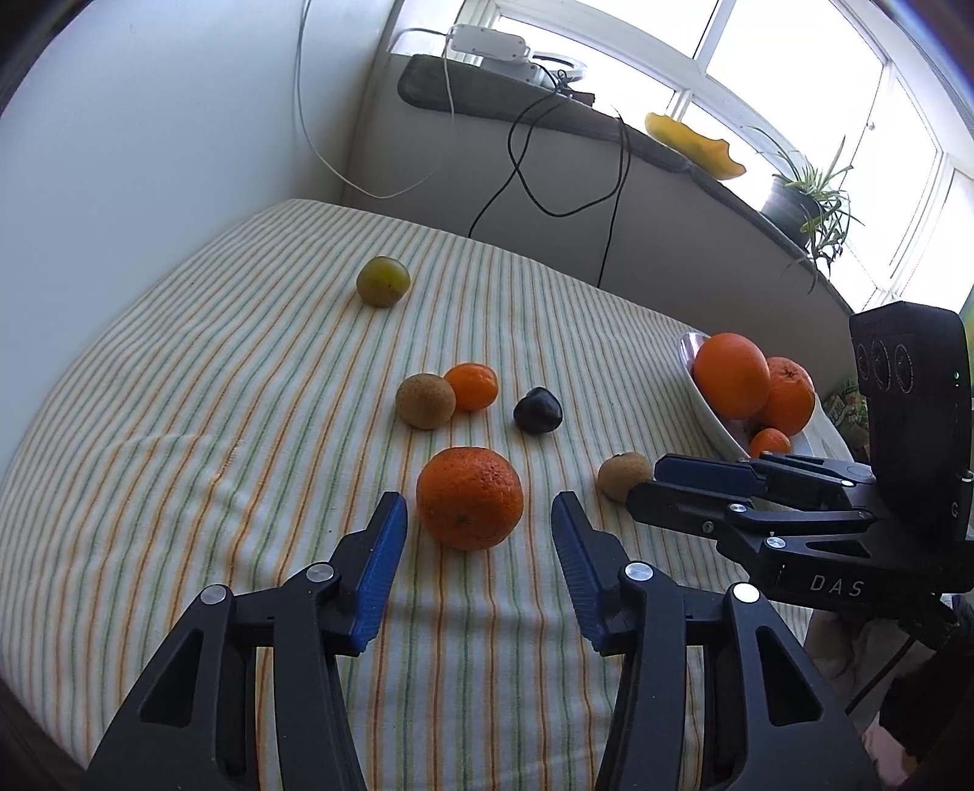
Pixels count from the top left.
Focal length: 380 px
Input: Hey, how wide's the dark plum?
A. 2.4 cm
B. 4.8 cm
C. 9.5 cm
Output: A. 2.4 cm
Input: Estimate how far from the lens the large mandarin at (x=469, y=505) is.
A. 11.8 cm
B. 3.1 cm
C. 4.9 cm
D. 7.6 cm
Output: A. 11.8 cm
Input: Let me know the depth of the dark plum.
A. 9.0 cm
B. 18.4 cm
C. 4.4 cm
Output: B. 18.4 cm
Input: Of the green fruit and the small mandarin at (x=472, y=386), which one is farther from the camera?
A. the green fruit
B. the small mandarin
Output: A. the green fruit
